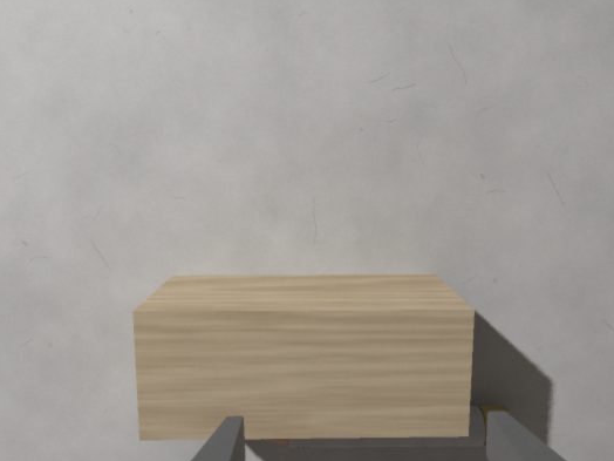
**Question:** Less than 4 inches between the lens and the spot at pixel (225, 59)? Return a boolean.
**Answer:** false

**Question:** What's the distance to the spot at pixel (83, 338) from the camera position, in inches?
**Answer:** 9.3 inches

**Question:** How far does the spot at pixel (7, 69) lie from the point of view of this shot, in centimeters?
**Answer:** 21.7 centimeters

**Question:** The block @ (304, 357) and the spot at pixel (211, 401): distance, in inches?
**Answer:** 1.6 inches

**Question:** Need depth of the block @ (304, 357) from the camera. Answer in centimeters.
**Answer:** 18.2 centimeters

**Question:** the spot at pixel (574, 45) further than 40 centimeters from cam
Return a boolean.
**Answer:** false

